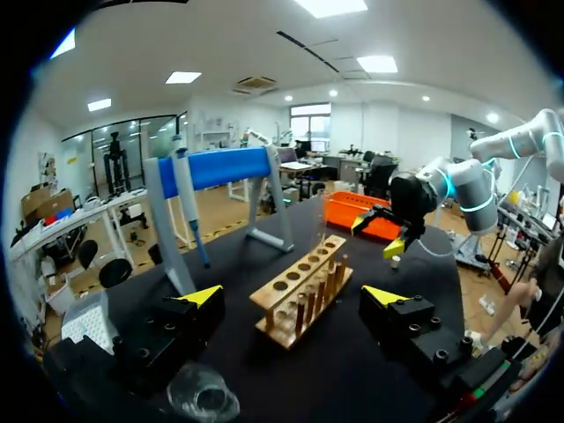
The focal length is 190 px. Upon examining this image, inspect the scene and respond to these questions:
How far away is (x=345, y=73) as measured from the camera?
2.72 metres

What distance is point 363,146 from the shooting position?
15.339 ft

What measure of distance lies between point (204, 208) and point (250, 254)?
9.618ft

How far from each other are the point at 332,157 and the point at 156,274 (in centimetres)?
523.1

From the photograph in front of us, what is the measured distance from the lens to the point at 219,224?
8.098 ft

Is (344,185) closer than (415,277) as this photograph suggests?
No

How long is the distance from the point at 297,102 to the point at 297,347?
6350 millimetres

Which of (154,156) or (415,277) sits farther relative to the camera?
(154,156)

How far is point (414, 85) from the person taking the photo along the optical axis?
2300 millimetres

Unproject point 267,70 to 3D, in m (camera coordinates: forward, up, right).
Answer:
(2.702, 2.888, -0.457)

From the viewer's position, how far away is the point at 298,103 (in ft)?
17.37

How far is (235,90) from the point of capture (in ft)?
11.96

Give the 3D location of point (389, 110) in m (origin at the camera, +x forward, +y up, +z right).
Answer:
(3.859, 2.948, 2.633)

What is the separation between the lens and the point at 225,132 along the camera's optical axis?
4.39 m

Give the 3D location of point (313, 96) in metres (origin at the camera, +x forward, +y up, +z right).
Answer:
(4.431, 3.520, 0.620)

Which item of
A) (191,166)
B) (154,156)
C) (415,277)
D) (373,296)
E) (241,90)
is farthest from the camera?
(154,156)

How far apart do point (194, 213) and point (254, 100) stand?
585.6cm

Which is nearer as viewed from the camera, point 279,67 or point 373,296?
point 373,296

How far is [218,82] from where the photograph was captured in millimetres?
3049

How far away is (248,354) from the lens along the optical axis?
224 mm

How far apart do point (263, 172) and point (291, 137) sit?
3.53 meters

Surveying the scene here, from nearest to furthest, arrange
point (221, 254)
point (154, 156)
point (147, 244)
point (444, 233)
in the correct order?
point (221, 254)
point (444, 233)
point (147, 244)
point (154, 156)

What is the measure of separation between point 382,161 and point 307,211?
264.2 centimetres
